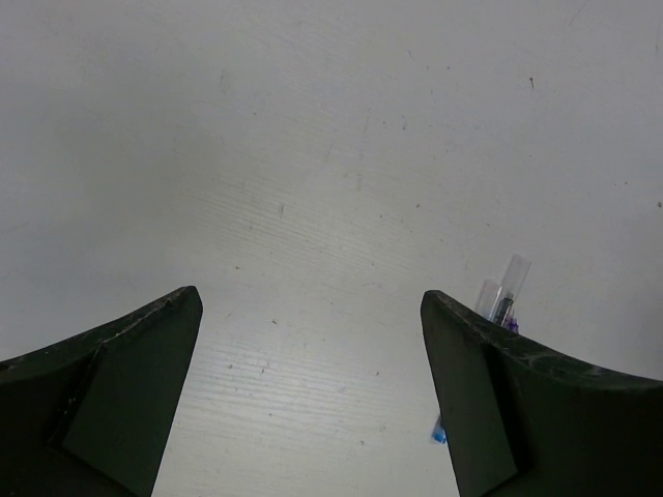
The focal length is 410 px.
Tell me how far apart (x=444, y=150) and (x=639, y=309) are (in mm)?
282

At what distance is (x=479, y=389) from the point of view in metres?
0.095

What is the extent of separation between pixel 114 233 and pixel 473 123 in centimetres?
29.3

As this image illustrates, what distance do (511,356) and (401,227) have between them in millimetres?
246

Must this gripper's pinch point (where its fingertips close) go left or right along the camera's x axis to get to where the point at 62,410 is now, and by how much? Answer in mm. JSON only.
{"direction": "left", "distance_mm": 42}

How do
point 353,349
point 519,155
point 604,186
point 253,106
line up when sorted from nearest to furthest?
point 253,106 < point 353,349 < point 519,155 < point 604,186

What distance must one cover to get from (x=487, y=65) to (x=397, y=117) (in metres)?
0.103

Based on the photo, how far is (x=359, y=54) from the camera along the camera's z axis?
0.309 m

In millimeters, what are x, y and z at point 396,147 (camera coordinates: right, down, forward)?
(57, -83, 322)

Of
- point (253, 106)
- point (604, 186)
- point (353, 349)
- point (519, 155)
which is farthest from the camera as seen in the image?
point (604, 186)

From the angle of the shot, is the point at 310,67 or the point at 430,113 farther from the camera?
the point at 430,113

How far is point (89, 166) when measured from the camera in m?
0.253

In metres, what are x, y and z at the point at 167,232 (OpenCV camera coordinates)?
(-0.103, -0.013, 0.268)

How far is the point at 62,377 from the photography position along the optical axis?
0.240ft

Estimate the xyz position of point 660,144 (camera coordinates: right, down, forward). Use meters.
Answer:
(0.353, -0.113, 0.422)

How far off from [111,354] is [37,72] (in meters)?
0.237

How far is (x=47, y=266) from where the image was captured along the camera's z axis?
9.71 inches

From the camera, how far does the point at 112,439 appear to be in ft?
0.296

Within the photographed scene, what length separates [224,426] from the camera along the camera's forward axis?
284mm

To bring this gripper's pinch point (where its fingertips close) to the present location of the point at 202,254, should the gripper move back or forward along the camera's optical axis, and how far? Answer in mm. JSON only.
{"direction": "forward", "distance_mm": 127}

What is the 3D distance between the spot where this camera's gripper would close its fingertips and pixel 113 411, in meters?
0.075

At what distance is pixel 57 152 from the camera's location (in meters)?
0.247

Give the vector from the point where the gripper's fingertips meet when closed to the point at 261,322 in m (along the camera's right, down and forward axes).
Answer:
(-0.039, 0.033, 0.141)

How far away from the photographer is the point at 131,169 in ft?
0.854

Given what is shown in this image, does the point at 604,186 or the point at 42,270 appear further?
the point at 604,186

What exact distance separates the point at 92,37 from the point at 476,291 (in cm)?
33.8

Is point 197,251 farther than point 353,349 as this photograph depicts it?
No
